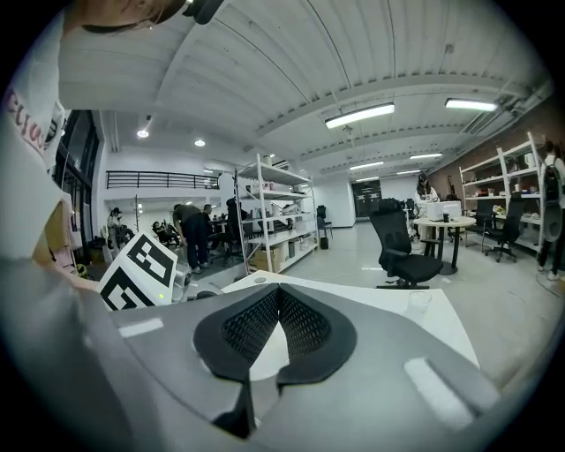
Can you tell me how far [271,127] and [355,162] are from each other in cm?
364.0

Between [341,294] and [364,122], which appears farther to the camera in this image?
[364,122]

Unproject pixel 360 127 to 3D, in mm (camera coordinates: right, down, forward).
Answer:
(1646, -2025, 2223)

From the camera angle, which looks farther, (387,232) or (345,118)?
(345,118)

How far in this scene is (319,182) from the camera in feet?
16.520

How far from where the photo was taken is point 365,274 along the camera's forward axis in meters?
1.650

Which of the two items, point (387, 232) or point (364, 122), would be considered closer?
point (387, 232)

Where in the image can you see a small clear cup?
(420, 302)

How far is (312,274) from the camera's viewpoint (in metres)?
1.893

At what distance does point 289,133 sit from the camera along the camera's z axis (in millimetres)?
2477

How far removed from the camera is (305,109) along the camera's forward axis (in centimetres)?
163.3

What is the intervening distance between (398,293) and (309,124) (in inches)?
111.94

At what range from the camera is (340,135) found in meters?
2.575

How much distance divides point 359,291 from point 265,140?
2.897m

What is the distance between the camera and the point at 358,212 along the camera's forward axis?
187.95 inches

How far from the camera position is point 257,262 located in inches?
73.44

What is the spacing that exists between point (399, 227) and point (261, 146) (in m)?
2.716

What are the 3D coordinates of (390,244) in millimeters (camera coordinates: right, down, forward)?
(1033, 205, 1064)
